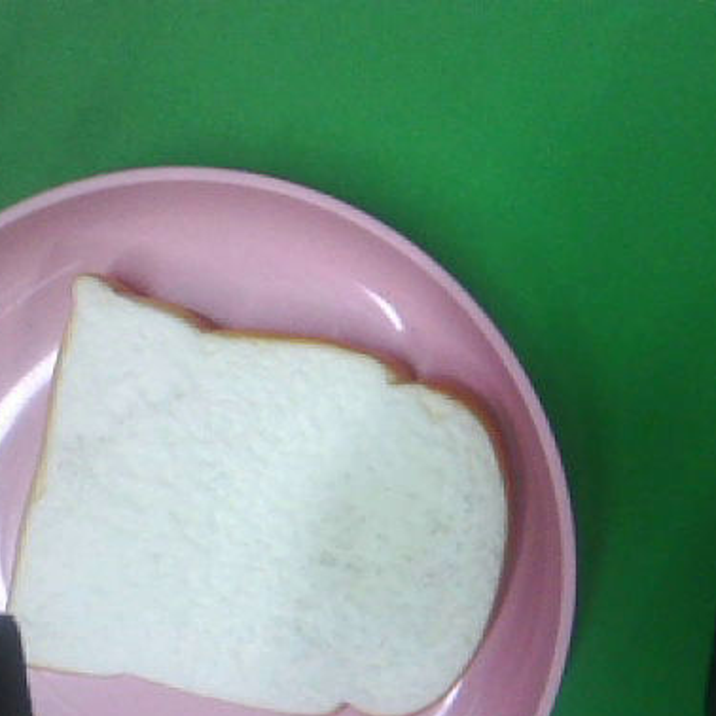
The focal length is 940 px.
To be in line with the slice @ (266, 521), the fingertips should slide 2.0 centimeters left.
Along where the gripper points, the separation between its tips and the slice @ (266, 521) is 12.6 centimeters.
